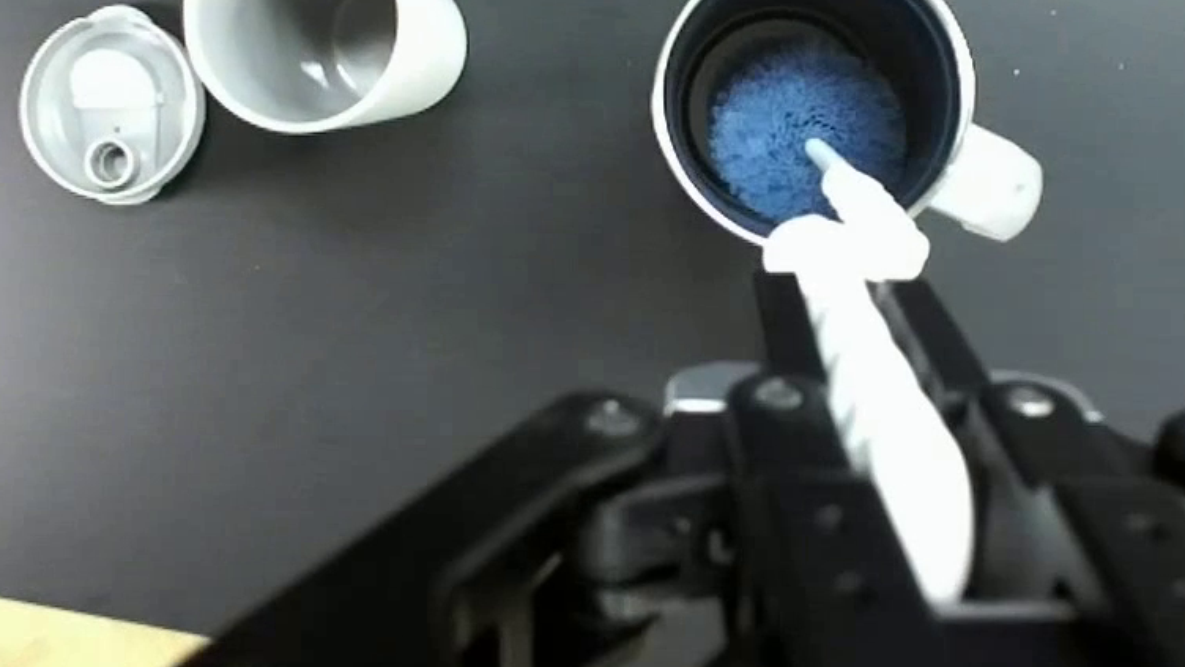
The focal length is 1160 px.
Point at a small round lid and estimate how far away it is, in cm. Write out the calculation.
Pixel: (114, 104)
Edges: (45, 40), (177, 172)
Span in pixels = √((177 − 45)² + (172 − 40)²) = 187 px
Physical span ≈ 9.0 cm
Depth = focal length × physical span / span in pixels = 1160 × 9.0 / 187 = 55.8 cm
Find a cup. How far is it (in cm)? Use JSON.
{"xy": [323, 21], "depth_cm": 53.7}
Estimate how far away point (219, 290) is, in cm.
57.3
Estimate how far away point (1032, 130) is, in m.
0.53
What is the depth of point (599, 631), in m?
0.12
